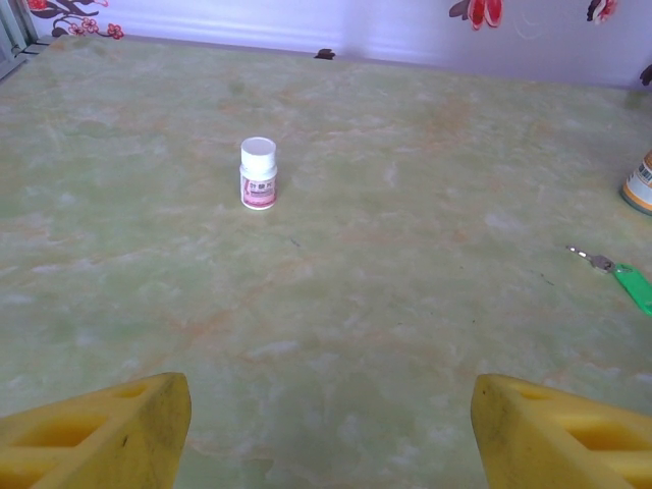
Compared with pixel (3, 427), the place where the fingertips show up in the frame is higher.
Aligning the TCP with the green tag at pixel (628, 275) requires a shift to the right.
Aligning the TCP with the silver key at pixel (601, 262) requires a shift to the right.
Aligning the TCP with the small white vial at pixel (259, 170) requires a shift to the left.
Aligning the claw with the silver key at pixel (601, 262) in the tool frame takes 8.4 inches to the right and 3.7 inches down.
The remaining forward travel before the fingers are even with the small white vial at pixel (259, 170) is 8.3 inches.
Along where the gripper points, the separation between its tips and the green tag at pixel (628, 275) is 7.5 inches.
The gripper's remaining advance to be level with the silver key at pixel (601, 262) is 8.1 inches.
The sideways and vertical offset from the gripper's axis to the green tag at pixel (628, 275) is 9.0 inches to the right and 3.8 inches down.
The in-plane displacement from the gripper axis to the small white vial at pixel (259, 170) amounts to 2.1 inches to the left and 0.9 inches down.
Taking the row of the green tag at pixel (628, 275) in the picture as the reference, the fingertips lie below it.
